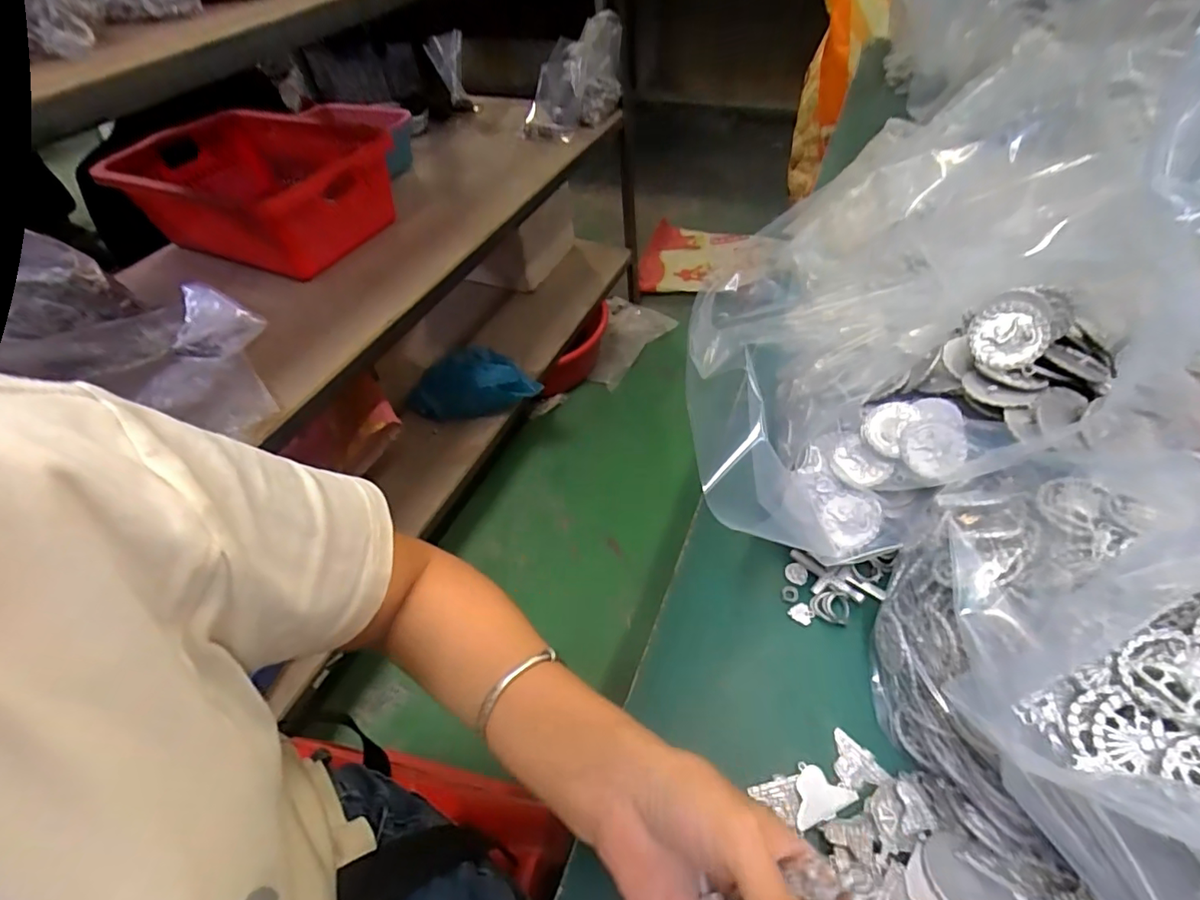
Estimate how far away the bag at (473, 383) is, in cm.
119.2
